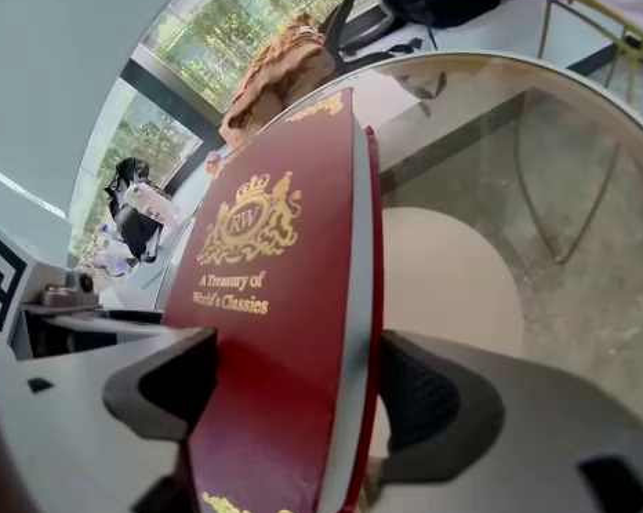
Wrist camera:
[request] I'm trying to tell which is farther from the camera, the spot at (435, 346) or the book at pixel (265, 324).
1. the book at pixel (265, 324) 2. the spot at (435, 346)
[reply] 1.
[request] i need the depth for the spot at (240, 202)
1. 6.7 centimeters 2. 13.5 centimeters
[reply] 2.
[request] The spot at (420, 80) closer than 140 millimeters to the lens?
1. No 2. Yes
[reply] 1.
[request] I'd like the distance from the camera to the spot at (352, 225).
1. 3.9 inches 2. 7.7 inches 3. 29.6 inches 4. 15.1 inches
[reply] 1.
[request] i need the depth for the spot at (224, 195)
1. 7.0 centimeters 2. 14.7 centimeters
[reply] 2.
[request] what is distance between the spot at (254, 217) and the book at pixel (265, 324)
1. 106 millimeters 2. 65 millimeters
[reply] 2.
